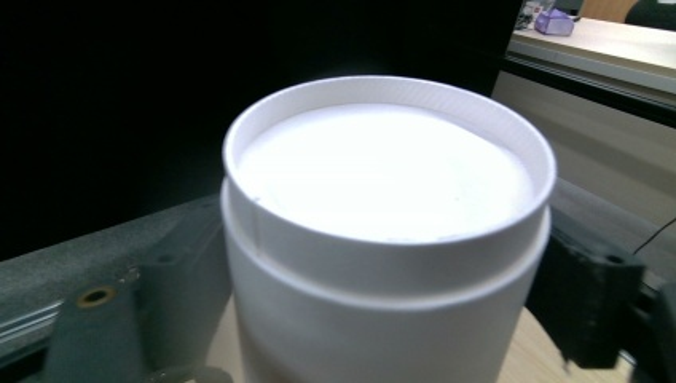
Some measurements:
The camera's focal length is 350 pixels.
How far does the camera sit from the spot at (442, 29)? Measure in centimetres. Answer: 101.9
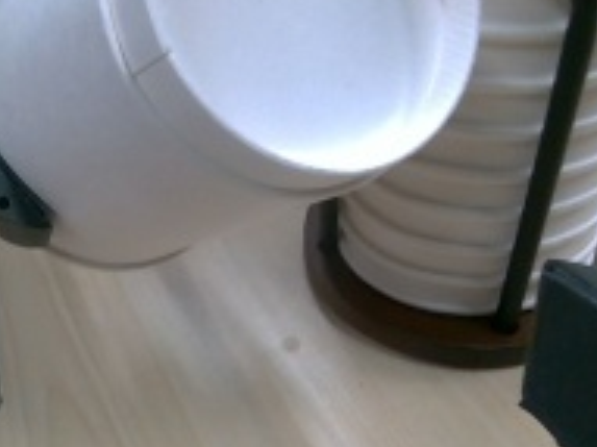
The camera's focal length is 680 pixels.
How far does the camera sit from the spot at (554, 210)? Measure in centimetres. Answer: 20.0
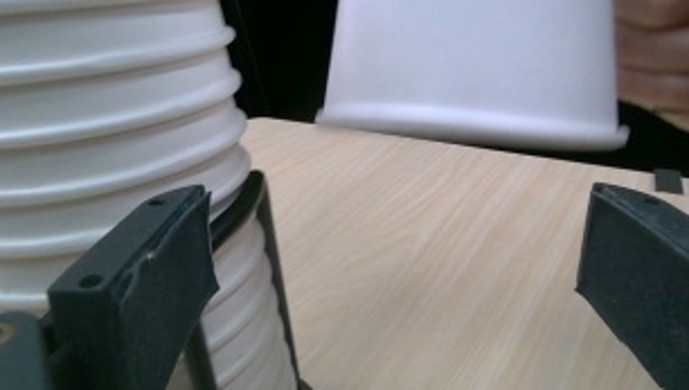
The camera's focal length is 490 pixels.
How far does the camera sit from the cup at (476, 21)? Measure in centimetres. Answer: 11.2
